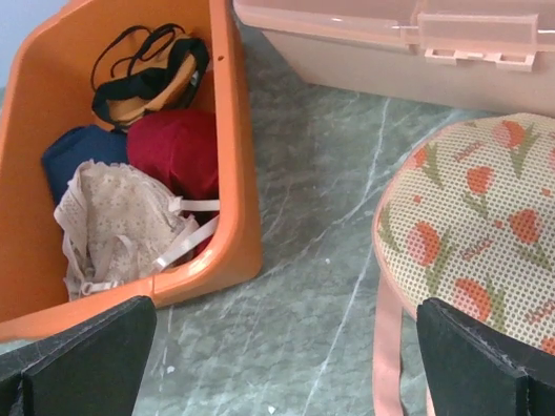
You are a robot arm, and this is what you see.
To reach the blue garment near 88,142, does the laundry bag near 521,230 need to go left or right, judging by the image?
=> left
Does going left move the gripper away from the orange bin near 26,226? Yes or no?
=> no
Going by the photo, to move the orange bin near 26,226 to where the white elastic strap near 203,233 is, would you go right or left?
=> right
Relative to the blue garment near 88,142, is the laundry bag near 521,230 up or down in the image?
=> down
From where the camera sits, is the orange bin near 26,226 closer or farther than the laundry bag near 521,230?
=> farther
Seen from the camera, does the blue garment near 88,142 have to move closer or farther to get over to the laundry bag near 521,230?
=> closer
